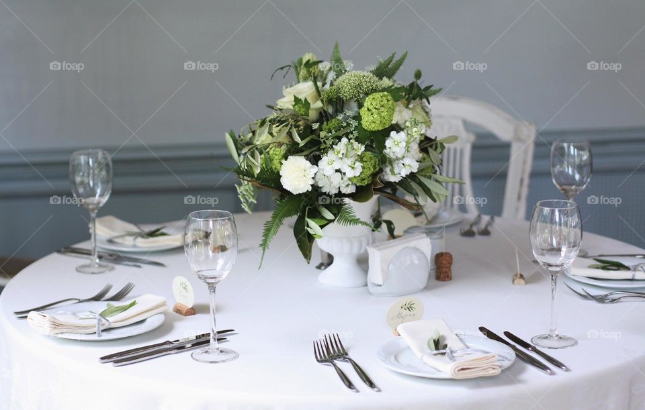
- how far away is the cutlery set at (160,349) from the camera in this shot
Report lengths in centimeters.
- 152.0 centimeters from the camera.
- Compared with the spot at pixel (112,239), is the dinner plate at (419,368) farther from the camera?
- No.
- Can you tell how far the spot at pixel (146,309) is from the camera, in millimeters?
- Close to 1616 millimeters.
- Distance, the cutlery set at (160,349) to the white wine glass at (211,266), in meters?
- About 0.141 meters, straight-line.
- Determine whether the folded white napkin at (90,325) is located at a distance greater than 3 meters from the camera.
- No.
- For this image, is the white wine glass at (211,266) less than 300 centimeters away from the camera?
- Yes.
